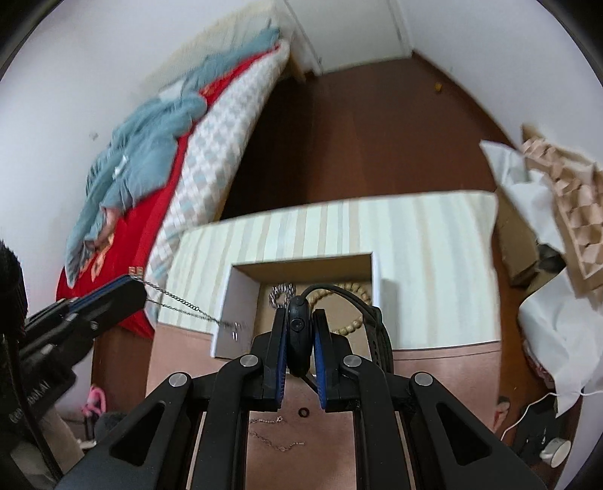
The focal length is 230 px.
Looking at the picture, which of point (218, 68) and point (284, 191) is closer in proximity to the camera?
point (284, 191)

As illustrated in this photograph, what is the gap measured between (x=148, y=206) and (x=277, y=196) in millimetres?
654

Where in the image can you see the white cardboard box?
[226,313]

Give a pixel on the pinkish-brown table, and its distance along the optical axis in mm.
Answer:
(453, 379), 187 mm

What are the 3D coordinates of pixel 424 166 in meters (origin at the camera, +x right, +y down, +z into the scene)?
(0.537, -0.387, 0.841)

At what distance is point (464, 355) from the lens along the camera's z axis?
19.3 centimetres

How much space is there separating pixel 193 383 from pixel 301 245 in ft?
0.935

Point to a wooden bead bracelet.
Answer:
[354, 287]

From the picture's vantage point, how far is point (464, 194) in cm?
27.2

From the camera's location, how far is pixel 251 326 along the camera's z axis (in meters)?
0.311

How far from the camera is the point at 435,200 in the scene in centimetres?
28.6

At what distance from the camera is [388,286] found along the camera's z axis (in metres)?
0.267

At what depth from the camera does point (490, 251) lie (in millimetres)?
233

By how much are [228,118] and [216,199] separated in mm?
359

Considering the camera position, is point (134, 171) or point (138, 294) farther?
point (134, 171)

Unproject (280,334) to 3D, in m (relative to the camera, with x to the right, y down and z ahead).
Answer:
(-0.008, 0.034, 0.096)

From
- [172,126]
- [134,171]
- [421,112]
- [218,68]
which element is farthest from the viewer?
[218,68]

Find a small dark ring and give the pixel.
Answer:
(303, 412)

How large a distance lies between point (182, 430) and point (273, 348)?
0.049 m

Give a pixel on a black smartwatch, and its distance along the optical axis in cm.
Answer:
(298, 320), 10.1 cm

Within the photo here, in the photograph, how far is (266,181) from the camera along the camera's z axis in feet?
3.875

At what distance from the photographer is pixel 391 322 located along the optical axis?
24.8cm
